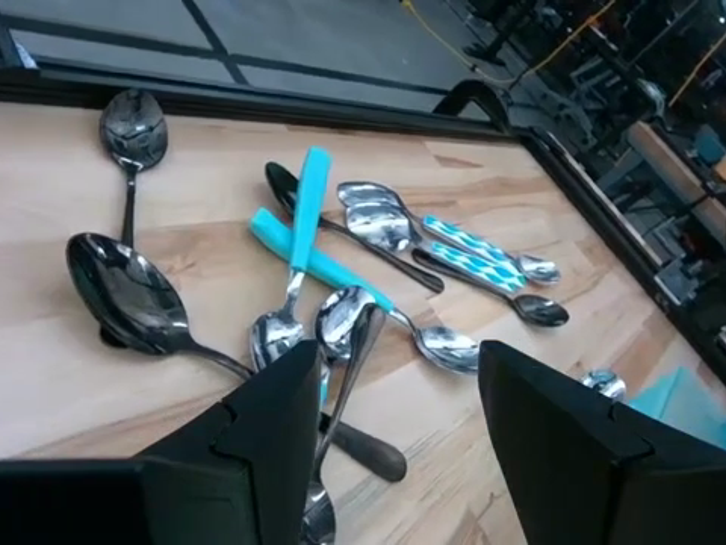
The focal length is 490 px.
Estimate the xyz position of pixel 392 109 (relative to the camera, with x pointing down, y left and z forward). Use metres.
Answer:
(-0.173, -0.031, 0.525)

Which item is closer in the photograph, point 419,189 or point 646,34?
point 419,189

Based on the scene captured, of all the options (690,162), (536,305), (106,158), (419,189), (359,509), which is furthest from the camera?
(690,162)

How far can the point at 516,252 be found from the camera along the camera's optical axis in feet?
1.745

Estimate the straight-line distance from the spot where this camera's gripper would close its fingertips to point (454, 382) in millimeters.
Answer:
248

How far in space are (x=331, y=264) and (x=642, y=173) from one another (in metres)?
2.163

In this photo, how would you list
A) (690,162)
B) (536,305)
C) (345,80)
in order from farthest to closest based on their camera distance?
(345,80), (690,162), (536,305)

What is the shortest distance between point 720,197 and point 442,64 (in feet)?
8.058

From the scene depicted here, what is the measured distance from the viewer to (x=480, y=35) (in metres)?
4.954

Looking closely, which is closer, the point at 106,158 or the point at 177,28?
the point at 106,158

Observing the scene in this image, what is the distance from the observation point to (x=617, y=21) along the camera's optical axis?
3.855 m

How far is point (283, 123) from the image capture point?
16.26 inches

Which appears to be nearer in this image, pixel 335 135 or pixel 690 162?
pixel 335 135

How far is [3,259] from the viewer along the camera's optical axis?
21.5cm

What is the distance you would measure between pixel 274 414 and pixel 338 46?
304.0cm

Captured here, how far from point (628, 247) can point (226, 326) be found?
2.161 feet

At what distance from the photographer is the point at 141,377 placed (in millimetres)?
220

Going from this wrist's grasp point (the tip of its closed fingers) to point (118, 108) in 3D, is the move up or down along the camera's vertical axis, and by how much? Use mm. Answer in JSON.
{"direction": "up", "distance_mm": 117}

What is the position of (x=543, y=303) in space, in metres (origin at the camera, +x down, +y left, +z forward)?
(0.028, -0.165, 0.450)

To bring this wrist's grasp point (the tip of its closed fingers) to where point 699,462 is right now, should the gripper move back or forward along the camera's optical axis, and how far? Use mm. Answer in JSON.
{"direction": "back", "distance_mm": 52}

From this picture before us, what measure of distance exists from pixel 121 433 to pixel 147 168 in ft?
0.529

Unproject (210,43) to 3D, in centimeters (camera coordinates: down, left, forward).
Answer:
(-96.4, 64.1, 205.0)

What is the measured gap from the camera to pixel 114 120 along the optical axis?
280mm

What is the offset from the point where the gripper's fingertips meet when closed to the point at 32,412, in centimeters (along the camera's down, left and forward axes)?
(3.5, 13.8, 7.8)

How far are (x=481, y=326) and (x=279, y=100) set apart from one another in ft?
0.822

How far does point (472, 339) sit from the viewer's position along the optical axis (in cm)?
38.8

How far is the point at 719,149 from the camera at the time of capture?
90.66 inches
